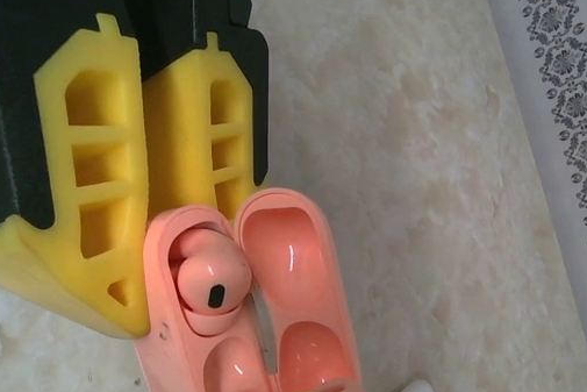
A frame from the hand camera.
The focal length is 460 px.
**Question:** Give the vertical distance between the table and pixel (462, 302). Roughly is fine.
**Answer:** It's 0 cm up.

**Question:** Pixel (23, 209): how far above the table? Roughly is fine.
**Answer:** It's 27 cm up.

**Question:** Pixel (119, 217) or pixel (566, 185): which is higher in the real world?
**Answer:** It's pixel (119, 217).

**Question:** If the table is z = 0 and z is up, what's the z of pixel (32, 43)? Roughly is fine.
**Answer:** It's 28 cm up.

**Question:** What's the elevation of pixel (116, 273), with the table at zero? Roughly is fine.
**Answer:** Its height is 26 cm.

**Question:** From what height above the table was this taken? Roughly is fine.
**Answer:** The camera is at 36 cm.

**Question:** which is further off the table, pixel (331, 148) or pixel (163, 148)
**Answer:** Pixel (163, 148) is higher.

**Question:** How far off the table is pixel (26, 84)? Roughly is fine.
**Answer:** Its height is 28 cm.

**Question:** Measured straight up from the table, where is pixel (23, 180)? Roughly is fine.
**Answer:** It's 27 cm up.

